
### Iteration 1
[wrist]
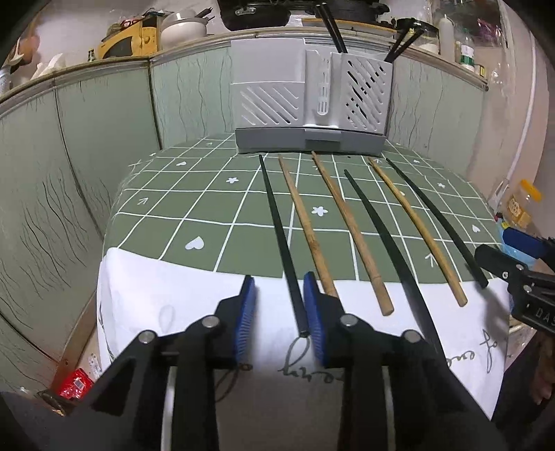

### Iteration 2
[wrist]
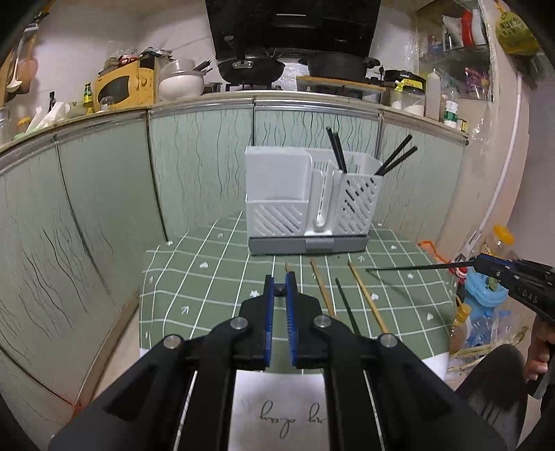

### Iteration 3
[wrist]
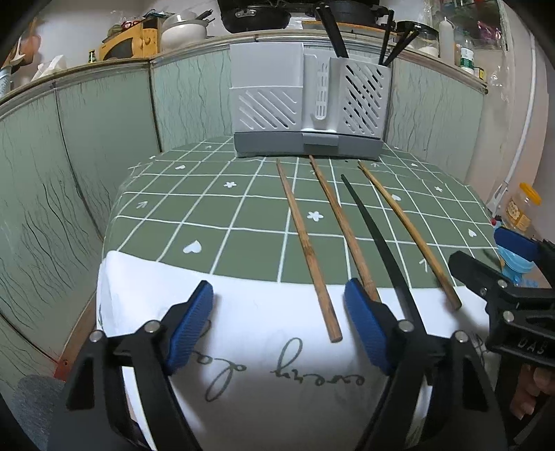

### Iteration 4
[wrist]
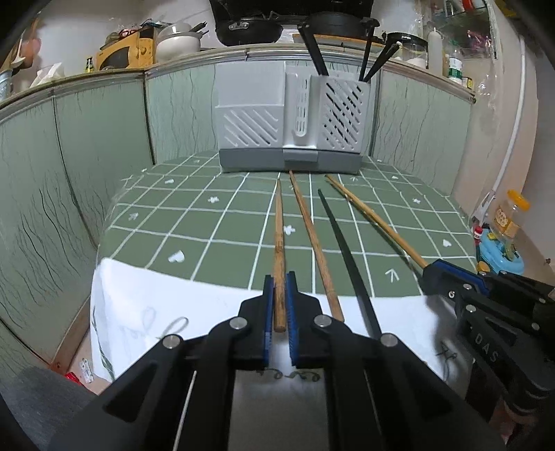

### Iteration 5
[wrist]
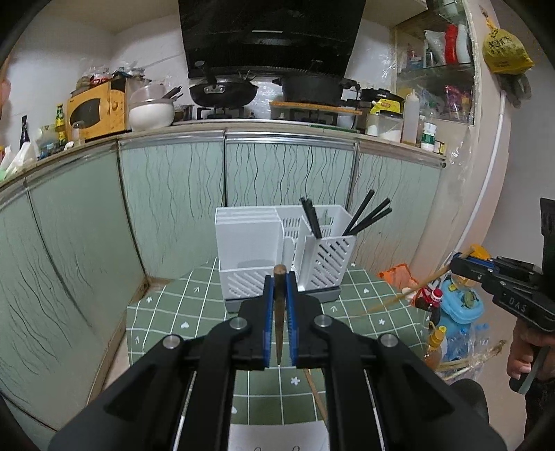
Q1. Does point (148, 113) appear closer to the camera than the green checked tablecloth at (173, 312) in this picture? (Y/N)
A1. N

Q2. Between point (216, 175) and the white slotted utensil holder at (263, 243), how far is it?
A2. 18.0 inches

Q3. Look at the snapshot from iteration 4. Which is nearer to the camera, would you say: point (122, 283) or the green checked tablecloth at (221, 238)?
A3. point (122, 283)

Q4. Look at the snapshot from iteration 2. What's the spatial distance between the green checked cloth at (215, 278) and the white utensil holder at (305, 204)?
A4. 7.6 inches

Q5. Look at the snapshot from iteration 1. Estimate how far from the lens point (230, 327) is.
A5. 3.0 inches

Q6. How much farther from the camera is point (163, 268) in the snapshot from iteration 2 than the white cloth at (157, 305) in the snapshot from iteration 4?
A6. 8.3 inches

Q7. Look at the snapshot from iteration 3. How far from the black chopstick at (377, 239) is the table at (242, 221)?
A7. 4.6 inches

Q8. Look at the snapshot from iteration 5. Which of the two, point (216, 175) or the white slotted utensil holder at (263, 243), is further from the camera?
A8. point (216, 175)

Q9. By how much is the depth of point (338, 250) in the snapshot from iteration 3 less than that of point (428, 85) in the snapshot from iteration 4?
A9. 12.5 inches

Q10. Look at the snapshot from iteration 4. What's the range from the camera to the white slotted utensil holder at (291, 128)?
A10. 11.9 inches

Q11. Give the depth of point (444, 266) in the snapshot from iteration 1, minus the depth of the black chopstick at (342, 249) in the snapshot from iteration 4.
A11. -2.2 inches

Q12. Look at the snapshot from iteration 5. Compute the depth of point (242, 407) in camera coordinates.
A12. 8.9 inches

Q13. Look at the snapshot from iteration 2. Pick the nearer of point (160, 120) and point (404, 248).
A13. point (404, 248)

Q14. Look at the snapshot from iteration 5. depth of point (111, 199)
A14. 24.8 inches

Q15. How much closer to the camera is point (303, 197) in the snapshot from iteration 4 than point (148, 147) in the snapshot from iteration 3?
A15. 18.0 inches

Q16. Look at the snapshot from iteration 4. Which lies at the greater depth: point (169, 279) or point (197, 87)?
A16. point (197, 87)

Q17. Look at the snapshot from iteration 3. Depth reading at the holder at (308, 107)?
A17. 10.7 inches

